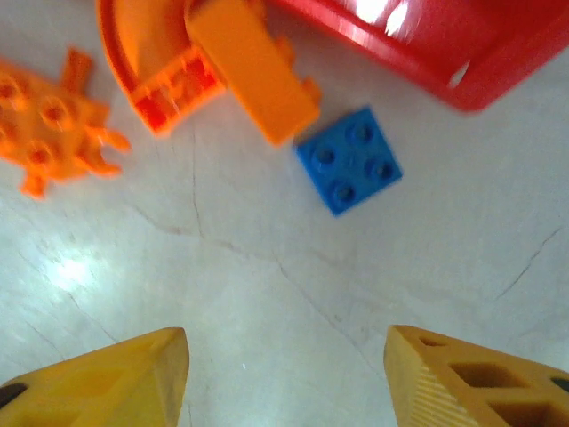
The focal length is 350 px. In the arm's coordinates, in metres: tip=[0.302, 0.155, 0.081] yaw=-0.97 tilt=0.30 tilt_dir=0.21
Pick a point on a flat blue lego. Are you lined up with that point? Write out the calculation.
Flat blue lego: at (348, 161)
Going straight down, the gripper lands at: (267, 265)
Offset right in the image ~ 0.030 m
Offset up in the image ~ 0.047 m
Image right, in the arm's axes = (cos(yaw), sin(yaw)) = (cos(-0.97), sin(-0.97)) = (0.565, -0.825)
Image up, in the arm's axes = (-sin(yaw), cos(yaw)) = (0.825, 0.565)
Move = offset right * image right + offset up * image up = 0.030 * (0.565, -0.825) + 0.047 * (0.825, 0.565) = (0.056, 0.002) m
Goal = tip + move = (0.302, 0.155) + (0.056, 0.002) = (0.358, 0.157) m
Length of the move = sqrt(0.056**2 + 0.002**2) = 0.056 m
Lined up (within 0.02 m)? 0.056 >= 0.02, so no
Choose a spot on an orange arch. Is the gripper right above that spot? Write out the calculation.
Orange arch: at (151, 70)
Going straight down, the gripper lands at: (267, 265)
Offset right in the image ~ -0.042 m
Offset up in the image ~ 0.081 m
Image right, in the arm's axes = (cos(yaw), sin(yaw)) = (cos(-0.97), sin(-0.97)) = (0.565, -0.825)
Image up, in the arm's axes = (-sin(yaw), cos(yaw)) = (0.825, 0.565)
Move = offset right * image right + offset up * image up = -0.042 * (0.565, -0.825) + 0.081 * (0.825, 0.565) = (0.043, 0.080) m
Goal = tip + move = (0.302, 0.155) + (0.043, 0.080) = (0.345, 0.235) m
Length of the move = sqrt(0.043**2 + 0.080**2) = 0.091 m
Lined up (within 0.02 m)? 0.091 >= 0.02, so no
